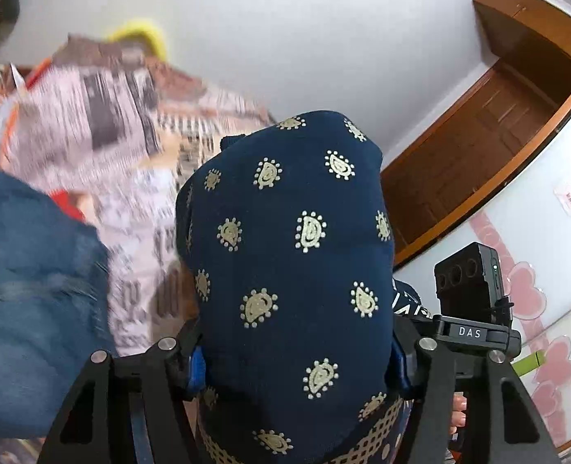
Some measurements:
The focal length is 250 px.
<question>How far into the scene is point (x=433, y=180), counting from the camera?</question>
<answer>1710 mm</answer>
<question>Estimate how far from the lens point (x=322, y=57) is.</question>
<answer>1195 mm</answer>
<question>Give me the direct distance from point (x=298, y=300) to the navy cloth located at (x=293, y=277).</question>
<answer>7 mm</answer>
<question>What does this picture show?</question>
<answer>A gripper's camera view of a dark navy cloth with cream paw prints, held bunched up in front of a patterned fabric, a pale wall and a brown wooden door.</answer>
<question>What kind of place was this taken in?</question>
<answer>It looks like a room indoors, with pale walls and a brown wooden door.</answer>
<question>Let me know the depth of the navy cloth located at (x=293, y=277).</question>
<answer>75 mm</answer>
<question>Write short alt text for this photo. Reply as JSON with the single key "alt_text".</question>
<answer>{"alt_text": "A bunched navy cloth with cream paw prints held up in front of a gripper, with a room blurred behind it"}</answer>
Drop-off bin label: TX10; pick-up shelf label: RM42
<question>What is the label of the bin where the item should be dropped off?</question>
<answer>Bin TX10</answer>
